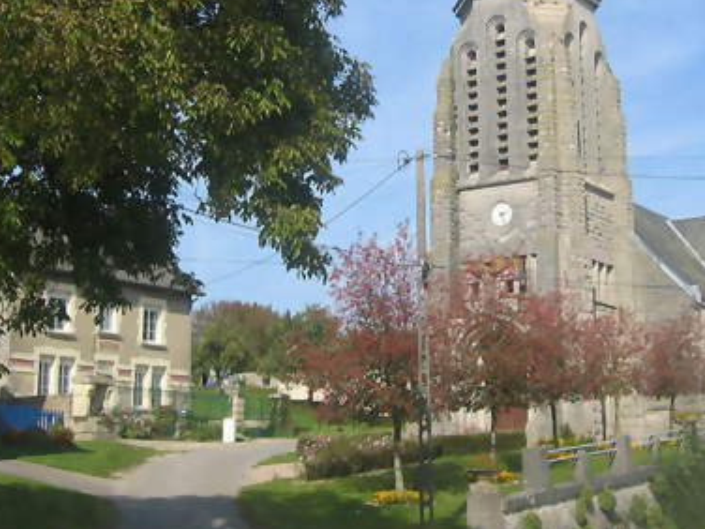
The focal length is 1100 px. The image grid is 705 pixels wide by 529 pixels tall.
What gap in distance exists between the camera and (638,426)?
138 feet

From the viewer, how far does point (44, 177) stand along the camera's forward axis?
12852mm

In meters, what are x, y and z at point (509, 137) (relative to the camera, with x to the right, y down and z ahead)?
(6.31, -5.09, 43.98)

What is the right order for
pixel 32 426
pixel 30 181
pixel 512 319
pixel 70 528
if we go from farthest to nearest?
1. pixel 32 426
2. pixel 512 319
3. pixel 70 528
4. pixel 30 181

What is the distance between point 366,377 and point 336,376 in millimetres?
794

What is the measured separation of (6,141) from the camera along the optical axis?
1077 centimetres

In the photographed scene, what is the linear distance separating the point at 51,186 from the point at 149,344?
3354 cm

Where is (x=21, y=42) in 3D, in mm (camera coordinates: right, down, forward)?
(-3084, -2073, 10271)

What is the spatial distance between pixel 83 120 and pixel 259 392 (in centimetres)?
5228

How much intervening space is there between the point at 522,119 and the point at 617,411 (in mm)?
12021

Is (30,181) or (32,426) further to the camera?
(32,426)

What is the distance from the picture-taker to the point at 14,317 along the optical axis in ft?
48.3

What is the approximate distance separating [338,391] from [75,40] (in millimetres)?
18037

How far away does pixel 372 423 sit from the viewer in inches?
1129

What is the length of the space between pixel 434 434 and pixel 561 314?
25.0 ft

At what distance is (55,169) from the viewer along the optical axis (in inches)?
503

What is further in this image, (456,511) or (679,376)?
(679,376)

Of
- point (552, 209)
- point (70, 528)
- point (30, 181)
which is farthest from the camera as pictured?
point (552, 209)

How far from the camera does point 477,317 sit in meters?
30.0

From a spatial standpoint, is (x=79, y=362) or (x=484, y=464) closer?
(x=484, y=464)

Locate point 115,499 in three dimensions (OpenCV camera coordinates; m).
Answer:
(-5.39, 5.34, 25.60)

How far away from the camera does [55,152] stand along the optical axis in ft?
36.0

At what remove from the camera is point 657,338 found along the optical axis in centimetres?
3831
